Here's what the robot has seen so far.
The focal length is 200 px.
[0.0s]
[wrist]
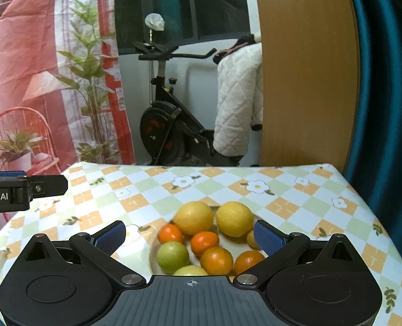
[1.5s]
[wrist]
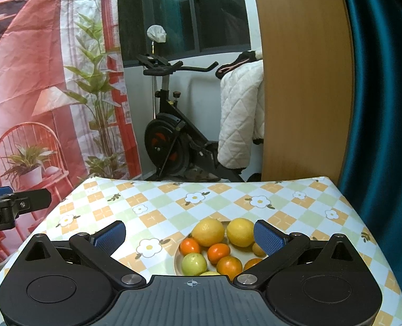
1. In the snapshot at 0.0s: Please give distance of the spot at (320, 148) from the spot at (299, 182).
19.3 centimetres.
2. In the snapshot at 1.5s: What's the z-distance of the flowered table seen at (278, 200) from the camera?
49.4 centimetres.
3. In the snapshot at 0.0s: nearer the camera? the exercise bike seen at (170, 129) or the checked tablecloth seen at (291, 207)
The checked tablecloth.
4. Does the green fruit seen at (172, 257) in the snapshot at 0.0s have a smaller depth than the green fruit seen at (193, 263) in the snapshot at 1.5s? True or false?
True.
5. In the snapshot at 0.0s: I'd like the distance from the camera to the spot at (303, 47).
43.9 centimetres.
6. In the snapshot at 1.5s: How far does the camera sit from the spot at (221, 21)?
120.6 centimetres.
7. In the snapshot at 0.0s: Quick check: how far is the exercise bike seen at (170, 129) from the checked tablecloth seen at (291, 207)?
105.4 centimetres.
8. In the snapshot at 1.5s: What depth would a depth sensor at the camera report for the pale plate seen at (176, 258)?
32.7 centimetres.
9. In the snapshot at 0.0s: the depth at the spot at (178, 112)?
122.2 centimetres.
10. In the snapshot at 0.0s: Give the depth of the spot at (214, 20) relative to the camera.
119.9 centimetres.
